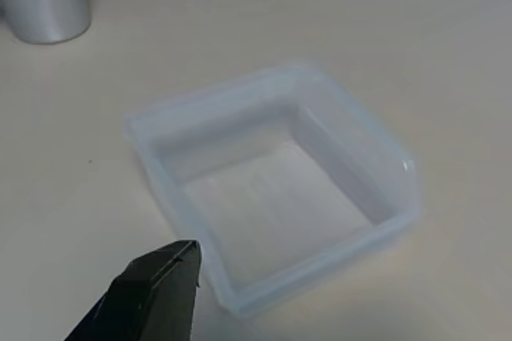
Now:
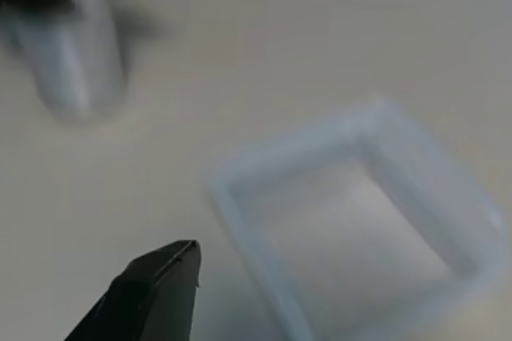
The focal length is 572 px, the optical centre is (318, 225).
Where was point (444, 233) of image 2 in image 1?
[364, 186]
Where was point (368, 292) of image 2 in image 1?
[287, 241]
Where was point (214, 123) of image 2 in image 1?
[138, 86]
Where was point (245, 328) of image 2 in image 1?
hidden
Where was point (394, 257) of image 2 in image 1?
[314, 209]
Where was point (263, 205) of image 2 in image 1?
[184, 162]
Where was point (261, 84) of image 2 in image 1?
[188, 51]
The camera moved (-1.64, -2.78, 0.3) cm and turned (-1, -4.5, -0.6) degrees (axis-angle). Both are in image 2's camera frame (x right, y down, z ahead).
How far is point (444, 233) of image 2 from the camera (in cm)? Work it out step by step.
Match in image 1: (364, 186)
Lens distortion: small
With the camera's turn undone = (364, 186) rotated by (1, 4.5, 0.6) degrees = (410, 176)
Disparity in y = 176 − 233 = -57 px
Pixels from centre = 176 − 225 = -49 px
Depth = (focal length × move down − pixels from centre × move ahead) / disparity = (572 × (-2.78) − (-49) × 0.3) / (-57) = (-1590.16 − (-14.7)) / (-57) = -1575.46 / (-57) = 27.6 cm
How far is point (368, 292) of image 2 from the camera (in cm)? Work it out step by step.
Match in image 1: (287, 241)
Lens distortion: small
With the camera's turn undone = (287, 241) rotated by (1, 4.5, 0.6) degrees = (332, 231)
Disparity in y = 231 − 292 = -61 px
Pixels from centre = 231 − 225 = 6 px
Depth = (focal length × move down − pixels from centre × move ahead) / disparity = (572 × (-2.78) − 6 × 0.3) / (-61) = (-1590.16 − 1.8) / (-61) = -1591.96 / (-61) = 26.1 cm
